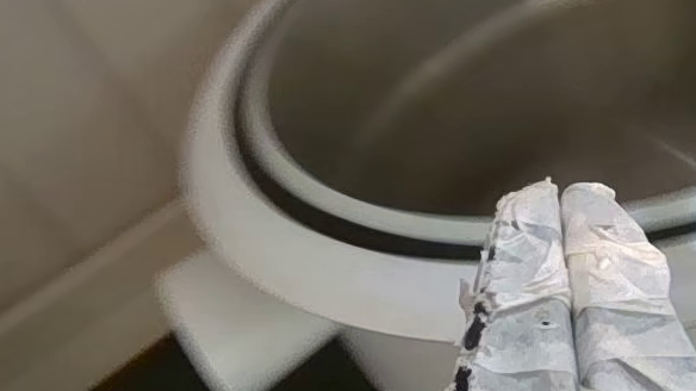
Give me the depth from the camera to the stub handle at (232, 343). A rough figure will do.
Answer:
Around 29 centimeters.
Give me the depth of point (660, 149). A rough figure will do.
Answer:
Around 38 centimeters.
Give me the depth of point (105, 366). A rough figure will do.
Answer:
Around 48 centimeters.
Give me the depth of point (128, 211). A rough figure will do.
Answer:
Around 50 centimeters.
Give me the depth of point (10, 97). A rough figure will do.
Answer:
Around 45 centimeters.
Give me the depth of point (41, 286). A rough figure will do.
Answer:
Around 50 centimeters.
